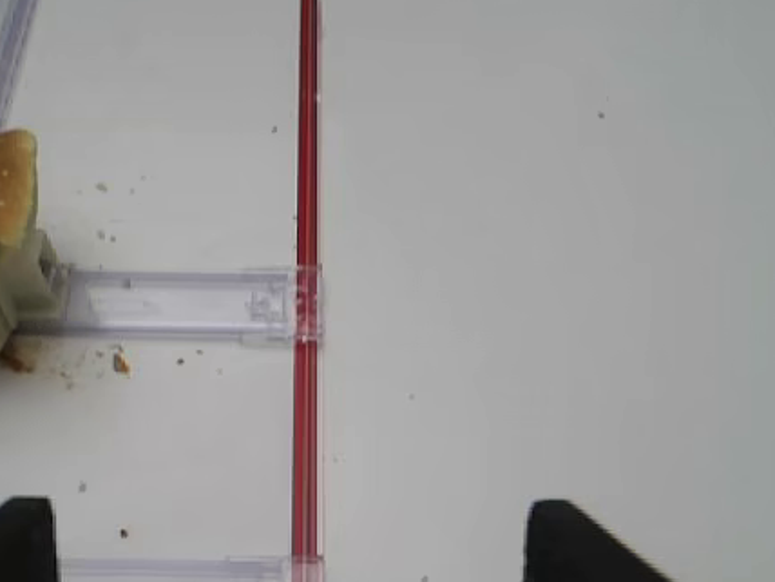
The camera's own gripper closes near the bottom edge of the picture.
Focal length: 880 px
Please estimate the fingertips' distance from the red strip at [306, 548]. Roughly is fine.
22 cm.
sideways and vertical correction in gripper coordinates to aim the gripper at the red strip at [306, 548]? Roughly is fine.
1 cm right / 13 cm down.
